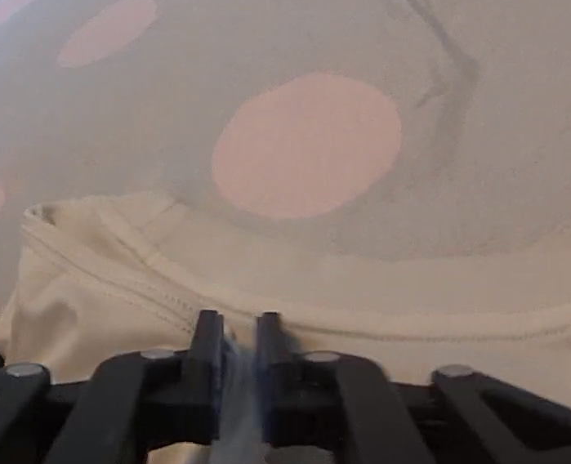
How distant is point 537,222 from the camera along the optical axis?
16.7cm

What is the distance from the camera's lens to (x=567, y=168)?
0.568 feet

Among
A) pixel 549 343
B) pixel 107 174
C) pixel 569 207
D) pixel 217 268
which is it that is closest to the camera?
pixel 549 343

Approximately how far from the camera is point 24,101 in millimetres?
324

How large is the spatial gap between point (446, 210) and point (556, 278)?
0.042m

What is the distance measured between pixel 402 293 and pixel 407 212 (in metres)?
0.029

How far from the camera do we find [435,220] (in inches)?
7.09

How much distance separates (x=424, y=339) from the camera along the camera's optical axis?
0.517 ft

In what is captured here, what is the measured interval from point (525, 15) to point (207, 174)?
0.467 feet

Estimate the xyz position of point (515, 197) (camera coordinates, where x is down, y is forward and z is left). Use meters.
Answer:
(-0.009, 0.174, -0.069)

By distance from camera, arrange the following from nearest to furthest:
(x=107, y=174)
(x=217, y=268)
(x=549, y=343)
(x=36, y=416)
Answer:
(x=36, y=416) → (x=549, y=343) → (x=217, y=268) → (x=107, y=174)

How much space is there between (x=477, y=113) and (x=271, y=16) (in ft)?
0.420

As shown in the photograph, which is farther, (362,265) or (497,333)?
(362,265)

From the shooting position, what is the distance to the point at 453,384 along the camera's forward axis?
8.9 centimetres

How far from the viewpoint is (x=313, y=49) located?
0.835ft

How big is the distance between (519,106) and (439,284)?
74 mm

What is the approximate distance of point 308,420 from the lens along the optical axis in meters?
0.094

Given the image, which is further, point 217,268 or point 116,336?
point 217,268

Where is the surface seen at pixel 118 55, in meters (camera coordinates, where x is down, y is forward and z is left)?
(-0.095, 0.314, 0.091)

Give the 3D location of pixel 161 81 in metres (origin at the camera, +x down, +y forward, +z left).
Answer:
(-0.072, 0.281, 0.059)

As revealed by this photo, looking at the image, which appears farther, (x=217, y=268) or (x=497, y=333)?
(x=217, y=268)

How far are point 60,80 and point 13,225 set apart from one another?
0.360ft

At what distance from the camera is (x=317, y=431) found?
0.094m
